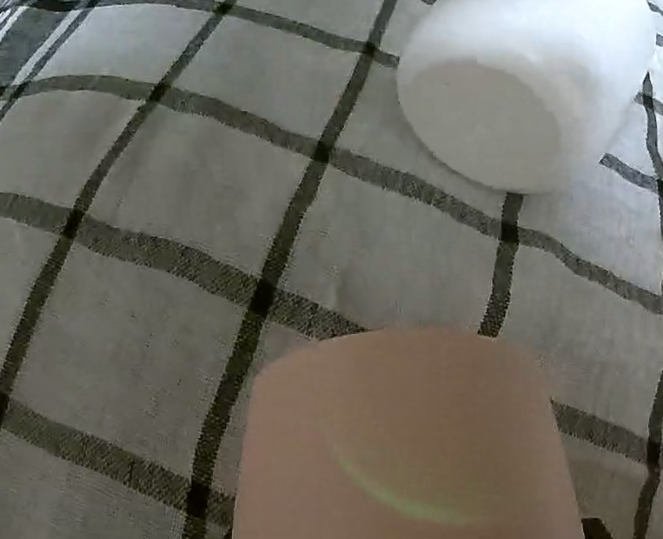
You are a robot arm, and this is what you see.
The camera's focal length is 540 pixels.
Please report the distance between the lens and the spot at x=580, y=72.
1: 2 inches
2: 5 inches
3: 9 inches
2
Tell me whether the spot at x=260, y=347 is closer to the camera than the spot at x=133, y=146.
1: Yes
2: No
1
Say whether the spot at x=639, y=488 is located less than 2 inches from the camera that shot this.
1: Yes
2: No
2
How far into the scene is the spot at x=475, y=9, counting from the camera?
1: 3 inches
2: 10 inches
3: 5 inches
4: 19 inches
3
